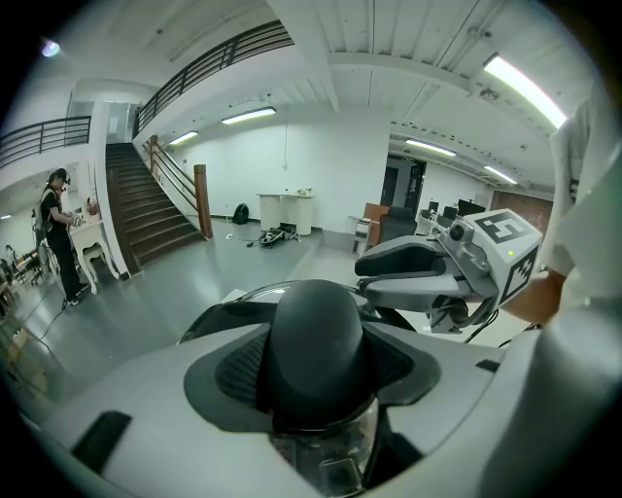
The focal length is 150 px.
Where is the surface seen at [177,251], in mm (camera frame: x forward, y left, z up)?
(1789, 2087, -13)

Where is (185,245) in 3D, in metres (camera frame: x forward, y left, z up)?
(1.979, 2.113, 0.083)

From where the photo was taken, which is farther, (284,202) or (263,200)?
(284,202)

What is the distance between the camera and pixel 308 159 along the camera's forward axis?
8.482 feet

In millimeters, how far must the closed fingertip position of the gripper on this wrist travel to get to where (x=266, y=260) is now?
1849

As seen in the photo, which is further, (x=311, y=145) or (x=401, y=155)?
(x=401, y=155)

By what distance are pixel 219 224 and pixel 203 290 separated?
2443 mm

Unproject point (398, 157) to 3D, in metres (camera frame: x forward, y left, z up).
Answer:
(3.989, -2.873, 3.123)

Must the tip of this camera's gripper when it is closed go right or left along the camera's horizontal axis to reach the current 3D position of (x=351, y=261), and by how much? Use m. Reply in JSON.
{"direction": "right", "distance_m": 0.663}

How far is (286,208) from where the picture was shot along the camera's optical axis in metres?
3.09

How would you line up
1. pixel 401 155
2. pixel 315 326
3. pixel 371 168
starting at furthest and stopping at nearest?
pixel 401 155, pixel 371 168, pixel 315 326

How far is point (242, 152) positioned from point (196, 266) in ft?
9.09

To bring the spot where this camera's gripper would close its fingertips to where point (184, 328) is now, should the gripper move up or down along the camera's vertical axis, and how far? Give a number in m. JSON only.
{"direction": "down", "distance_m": 0.539}

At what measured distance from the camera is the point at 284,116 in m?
2.33

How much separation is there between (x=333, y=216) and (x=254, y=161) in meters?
2.16

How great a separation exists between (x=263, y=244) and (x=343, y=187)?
1.80m

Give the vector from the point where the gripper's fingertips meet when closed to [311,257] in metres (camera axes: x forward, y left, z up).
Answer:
(2.186, 0.028, -0.052)

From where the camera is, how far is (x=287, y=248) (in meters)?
2.21

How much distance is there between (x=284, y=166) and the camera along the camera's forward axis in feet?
9.04

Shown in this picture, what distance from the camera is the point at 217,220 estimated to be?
3394 millimetres

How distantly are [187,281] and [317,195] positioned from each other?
2563 mm

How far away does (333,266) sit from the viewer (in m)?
2.29

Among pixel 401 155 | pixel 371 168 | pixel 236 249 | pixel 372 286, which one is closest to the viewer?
pixel 372 286

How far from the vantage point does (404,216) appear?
178.0cm

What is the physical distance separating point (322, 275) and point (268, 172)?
245.1cm

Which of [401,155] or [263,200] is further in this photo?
[401,155]

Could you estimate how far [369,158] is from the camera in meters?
2.32
